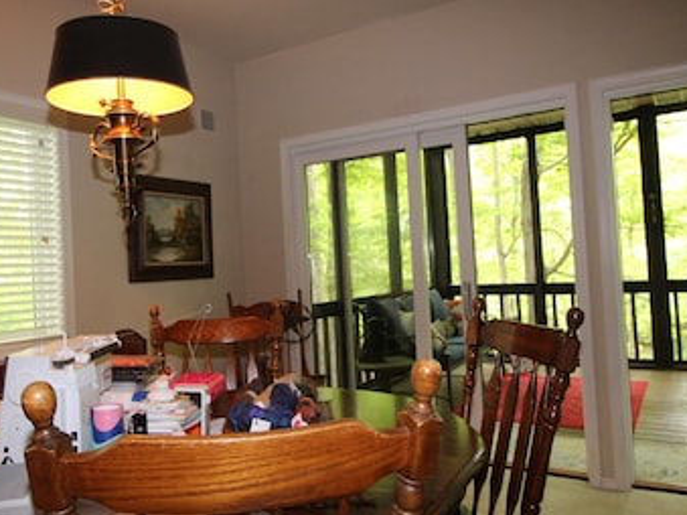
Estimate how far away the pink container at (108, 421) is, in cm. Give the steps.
Opposite edges: (102, 402), (102, 444)
Physical span: about 8.7 cm
Span in pixels = 444 - 402 = 42 px
Focal length: about 550 px
Depth = focal length * physical span / span in pixels = 550 * 8.7 / 42 = 113.9 cm
